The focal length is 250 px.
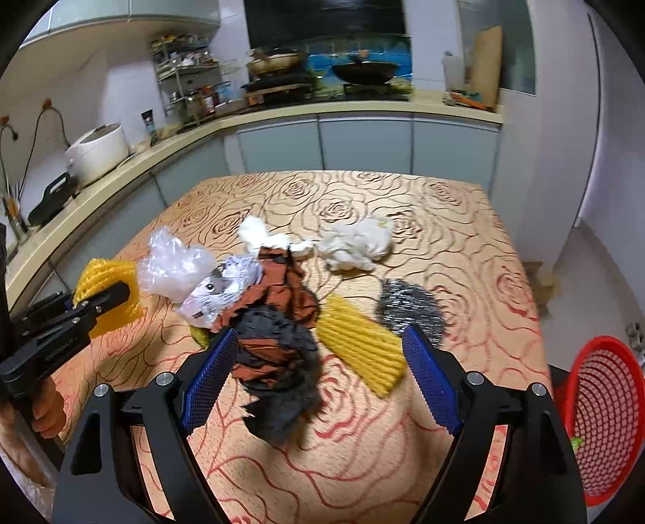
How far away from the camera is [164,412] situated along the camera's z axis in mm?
54

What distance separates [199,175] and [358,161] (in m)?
0.637

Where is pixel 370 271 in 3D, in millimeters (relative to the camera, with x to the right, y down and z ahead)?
(53, 7, 259)

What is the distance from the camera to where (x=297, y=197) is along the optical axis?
1.349 feet

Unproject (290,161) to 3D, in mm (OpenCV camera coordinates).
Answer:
(-127, -436, 983)

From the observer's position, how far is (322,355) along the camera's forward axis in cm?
19.4

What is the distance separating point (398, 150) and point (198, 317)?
0.939 m

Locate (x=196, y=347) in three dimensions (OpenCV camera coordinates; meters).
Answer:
(-0.119, 0.079, 0.208)

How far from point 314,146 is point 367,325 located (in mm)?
920

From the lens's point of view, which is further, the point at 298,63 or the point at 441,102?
the point at 298,63

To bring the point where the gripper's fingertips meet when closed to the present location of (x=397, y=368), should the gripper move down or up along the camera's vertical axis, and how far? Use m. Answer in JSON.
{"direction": "down", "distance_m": 0.030}

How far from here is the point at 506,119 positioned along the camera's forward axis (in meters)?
0.622

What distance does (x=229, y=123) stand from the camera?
89.2cm

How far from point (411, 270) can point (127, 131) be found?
1.210m

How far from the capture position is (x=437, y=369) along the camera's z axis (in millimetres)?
78

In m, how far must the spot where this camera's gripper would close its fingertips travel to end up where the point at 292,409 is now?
0.054

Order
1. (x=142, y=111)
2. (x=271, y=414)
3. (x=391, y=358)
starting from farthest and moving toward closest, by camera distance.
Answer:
(x=142, y=111) > (x=391, y=358) > (x=271, y=414)

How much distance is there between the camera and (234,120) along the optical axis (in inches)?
34.76

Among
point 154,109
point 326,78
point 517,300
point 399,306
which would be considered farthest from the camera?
point 326,78

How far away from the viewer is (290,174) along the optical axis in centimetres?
48.7

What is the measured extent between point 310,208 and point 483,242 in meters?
0.256

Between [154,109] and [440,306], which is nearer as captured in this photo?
[440,306]

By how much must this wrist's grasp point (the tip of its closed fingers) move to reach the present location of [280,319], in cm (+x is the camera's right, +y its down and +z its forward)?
(-2.6, -0.3, 2.0)

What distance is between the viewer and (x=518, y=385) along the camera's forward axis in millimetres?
137

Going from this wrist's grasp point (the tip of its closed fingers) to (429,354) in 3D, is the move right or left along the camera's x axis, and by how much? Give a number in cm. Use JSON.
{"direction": "right", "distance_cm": 4.2}

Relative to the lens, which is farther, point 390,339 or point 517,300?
point 517,300

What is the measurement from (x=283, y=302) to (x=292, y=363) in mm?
50
